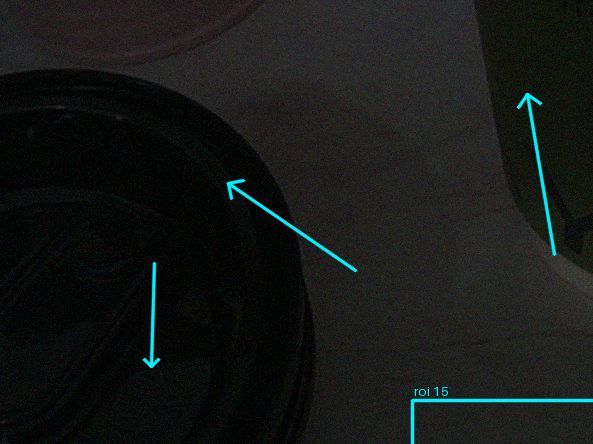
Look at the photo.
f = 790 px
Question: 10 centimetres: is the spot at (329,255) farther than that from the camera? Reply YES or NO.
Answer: YES

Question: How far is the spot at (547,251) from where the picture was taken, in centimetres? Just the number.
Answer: 16.2

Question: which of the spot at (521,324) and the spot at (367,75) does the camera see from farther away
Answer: spot at (367,75)

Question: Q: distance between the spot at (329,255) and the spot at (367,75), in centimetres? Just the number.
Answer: 5.5

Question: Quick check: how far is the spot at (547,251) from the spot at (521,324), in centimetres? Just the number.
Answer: 1.6

